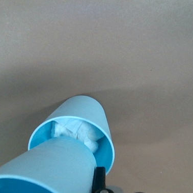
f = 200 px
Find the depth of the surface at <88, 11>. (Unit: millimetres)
208 millimetres

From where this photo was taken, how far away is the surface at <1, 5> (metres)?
0.209 metres

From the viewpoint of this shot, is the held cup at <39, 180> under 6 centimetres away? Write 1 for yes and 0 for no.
0

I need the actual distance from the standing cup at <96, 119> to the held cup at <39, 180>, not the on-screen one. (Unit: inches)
3.4 inches

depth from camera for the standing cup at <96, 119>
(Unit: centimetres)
17.9 centimetres

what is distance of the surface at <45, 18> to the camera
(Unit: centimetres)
21.2 centimetres

